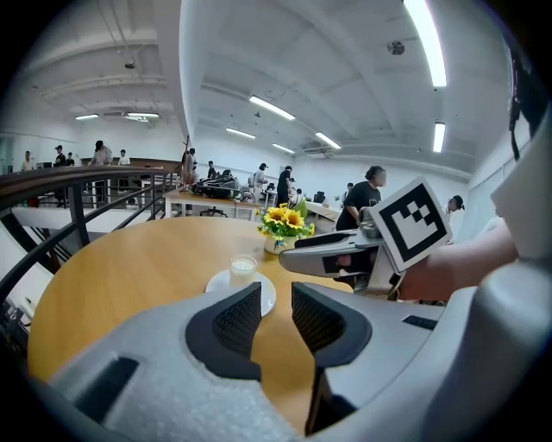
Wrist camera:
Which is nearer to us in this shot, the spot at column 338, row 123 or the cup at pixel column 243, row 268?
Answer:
the cup at pixel column 243, row 268
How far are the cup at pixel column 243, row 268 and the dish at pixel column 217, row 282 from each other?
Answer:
~0.09 meters
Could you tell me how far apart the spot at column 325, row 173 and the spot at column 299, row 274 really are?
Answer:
~6.11 meters
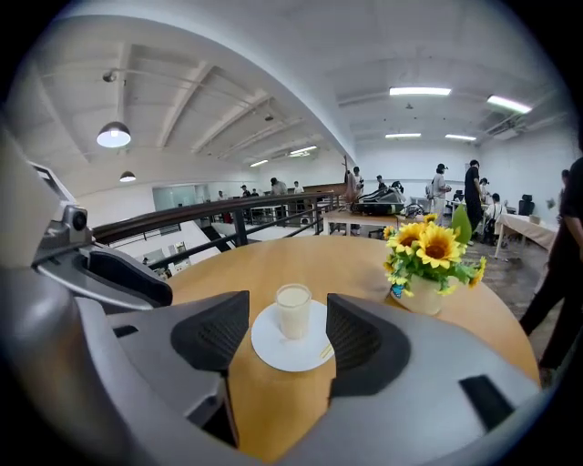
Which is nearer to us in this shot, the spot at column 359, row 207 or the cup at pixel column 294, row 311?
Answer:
the cup at pixel column 294, row 311
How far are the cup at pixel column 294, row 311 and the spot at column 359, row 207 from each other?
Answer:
~1.26 meters
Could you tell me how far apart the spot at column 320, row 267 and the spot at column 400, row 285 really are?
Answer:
~0.27 meters
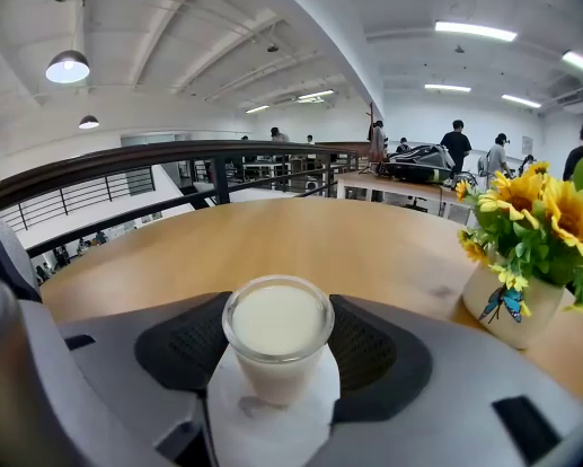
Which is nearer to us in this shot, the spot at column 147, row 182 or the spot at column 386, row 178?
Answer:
the spot at column 386, row 178
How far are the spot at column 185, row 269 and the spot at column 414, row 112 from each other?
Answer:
~6.69 meters
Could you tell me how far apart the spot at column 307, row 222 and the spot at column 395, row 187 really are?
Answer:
~0.87 meters
